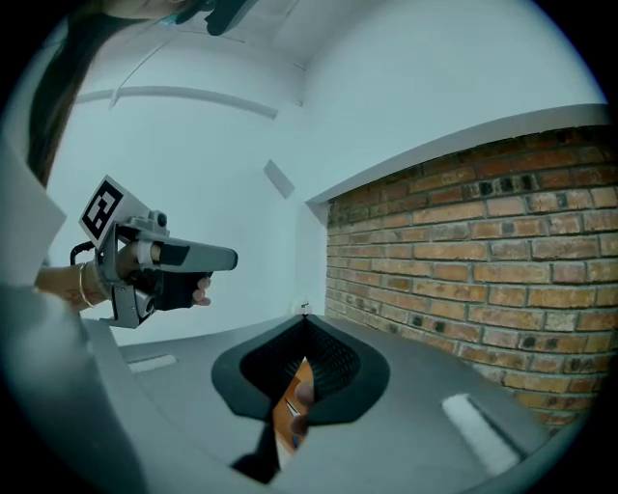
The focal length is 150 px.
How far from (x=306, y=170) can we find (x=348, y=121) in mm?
353

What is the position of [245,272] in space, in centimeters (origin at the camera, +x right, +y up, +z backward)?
(-30.0, -14.3, -66.4)

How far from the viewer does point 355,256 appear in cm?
66.1

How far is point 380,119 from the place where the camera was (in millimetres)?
387

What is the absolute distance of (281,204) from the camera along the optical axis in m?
0.878

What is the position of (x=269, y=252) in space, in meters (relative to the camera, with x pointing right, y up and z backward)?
(-0.218, -0.053, -0.819)

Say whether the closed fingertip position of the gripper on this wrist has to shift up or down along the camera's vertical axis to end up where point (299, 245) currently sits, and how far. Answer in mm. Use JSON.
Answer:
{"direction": "up", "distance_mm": 40}

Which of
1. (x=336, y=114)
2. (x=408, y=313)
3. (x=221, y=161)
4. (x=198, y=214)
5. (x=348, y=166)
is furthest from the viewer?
(x=221, y=161)

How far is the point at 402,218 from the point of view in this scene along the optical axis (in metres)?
0.479

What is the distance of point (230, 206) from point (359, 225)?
68.9 cm

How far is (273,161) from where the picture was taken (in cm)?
73.1

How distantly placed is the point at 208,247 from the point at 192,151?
0.944m

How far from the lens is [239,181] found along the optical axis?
2.520ft

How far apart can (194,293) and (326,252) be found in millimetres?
743

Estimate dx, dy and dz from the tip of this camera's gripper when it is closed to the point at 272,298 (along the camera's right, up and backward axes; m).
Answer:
(-0.171, -0.231, -0.595)

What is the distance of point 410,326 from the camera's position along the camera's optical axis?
40.5 centimetres

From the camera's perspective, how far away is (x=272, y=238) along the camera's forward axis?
0.836 meters

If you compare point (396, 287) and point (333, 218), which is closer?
point (396, 287)

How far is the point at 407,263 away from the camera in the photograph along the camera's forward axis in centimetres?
45.4

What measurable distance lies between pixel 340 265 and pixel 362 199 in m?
0.352

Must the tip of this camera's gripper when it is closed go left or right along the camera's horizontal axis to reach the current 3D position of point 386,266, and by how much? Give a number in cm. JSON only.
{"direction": "right", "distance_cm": 31.6}

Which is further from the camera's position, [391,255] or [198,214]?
[198,214]

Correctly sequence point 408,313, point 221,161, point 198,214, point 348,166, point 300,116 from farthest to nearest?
point 300,116, point 221,161, point 198,214, point 348,166, point 408,313

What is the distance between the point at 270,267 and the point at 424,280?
69.1cm

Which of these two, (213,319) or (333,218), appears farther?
(333,218)

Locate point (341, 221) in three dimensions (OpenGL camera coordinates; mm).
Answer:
(181, 116, -757)

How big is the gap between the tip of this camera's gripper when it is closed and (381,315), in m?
0.558
